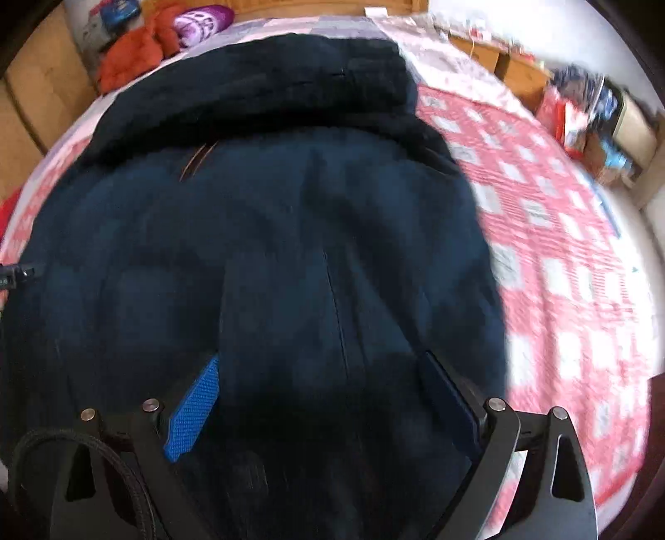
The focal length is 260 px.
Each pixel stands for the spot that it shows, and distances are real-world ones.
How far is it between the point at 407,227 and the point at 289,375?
4.40 inches

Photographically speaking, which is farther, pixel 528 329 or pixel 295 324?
pixel 528 329

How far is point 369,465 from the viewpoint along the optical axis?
9.5 cm

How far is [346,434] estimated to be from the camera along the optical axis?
103 millimetres

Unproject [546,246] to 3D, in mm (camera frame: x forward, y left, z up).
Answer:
(207, -242, 36)

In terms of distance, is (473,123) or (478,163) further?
(473,123)

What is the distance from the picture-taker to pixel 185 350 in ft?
0.413

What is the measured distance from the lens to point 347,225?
0.157 metres

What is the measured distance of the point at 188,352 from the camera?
125mm

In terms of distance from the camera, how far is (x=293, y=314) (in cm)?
13.0

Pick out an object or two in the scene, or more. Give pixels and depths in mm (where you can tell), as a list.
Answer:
- cardboard-coloured wall (37, 91)
- large dark navy coat (266, 249): 151 mm
- orange garment (133, 54)
- black furry hood (258, 91): 194 mm

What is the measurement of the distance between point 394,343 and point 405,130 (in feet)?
0.612

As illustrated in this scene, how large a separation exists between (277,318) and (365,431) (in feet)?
0.234

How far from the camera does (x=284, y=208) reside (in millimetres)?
164

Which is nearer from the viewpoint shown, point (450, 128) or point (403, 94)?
point (403, 94)

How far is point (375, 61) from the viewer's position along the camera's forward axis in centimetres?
18.9

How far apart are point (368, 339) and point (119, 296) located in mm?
179

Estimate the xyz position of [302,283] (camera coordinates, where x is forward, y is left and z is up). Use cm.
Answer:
(13.9, 1.4, -0.2)
